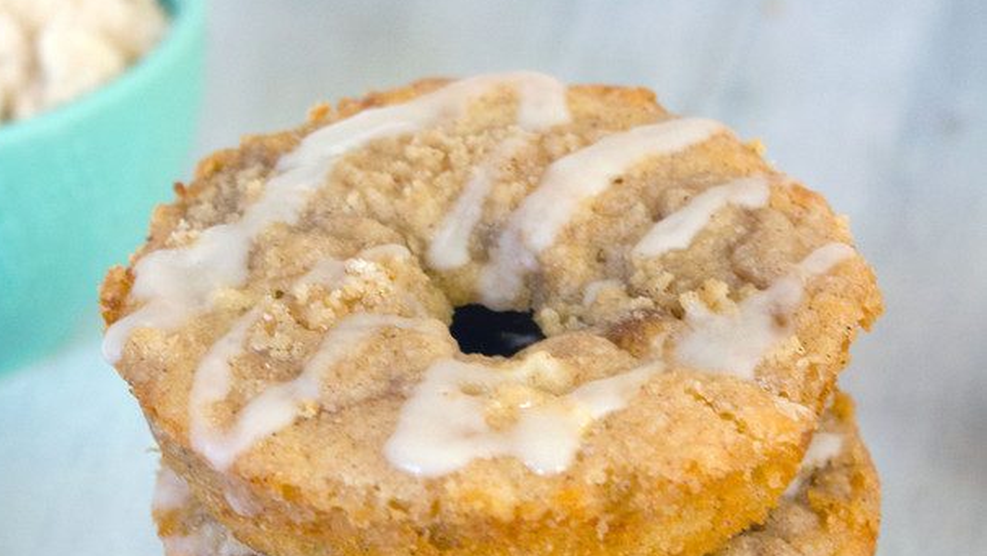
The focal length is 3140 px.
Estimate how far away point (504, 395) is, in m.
0.327
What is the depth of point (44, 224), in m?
0.459
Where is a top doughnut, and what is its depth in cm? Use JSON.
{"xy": [442, 428], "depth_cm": 32.5}
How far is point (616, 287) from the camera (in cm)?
34.8
